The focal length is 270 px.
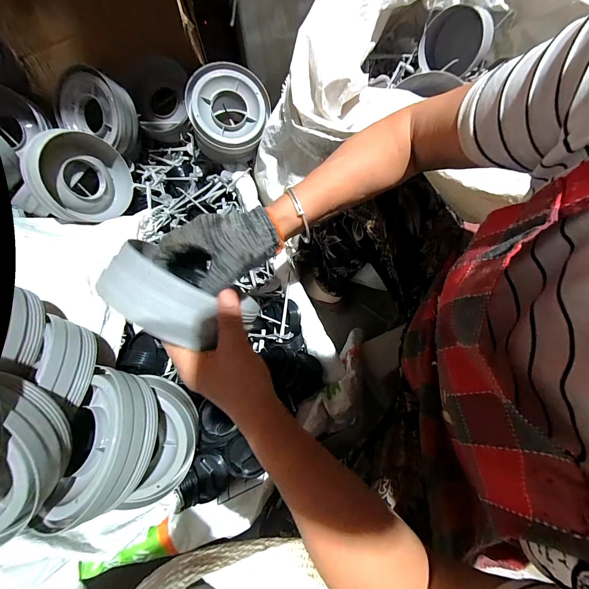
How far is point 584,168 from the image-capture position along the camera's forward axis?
16.5cm

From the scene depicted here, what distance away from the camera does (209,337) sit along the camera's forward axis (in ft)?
0.797

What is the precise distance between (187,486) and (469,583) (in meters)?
0.365

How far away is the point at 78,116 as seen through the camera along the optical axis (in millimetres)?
570

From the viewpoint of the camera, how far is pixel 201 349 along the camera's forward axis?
239mm

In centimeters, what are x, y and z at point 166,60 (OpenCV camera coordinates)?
(-28.5, -52.4, 60.7)

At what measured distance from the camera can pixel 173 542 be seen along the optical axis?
0.404 metres

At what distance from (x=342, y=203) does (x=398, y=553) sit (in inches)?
12.67

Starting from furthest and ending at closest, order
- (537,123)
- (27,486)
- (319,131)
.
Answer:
(319,131)
(27,486)
(537,123)

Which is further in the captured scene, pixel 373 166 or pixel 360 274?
pixel 360 274

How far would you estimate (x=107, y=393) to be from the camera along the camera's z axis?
32.9cm

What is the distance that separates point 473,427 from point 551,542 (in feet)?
0.223

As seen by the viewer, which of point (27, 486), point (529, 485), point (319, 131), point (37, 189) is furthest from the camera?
point (37, 189)

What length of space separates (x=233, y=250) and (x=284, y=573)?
284mm

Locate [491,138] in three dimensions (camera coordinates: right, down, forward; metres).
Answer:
(0.163, -0.129, 0.226)

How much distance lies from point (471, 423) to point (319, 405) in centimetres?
27.2

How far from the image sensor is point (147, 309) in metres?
0.222

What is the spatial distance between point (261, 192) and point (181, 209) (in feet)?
0.633

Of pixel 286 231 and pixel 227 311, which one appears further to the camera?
pixel 286 231

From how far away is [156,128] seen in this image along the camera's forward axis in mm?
625

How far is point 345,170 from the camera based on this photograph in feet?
0.985

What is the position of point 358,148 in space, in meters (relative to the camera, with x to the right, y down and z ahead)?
(0.070, -0.162, 0.300)
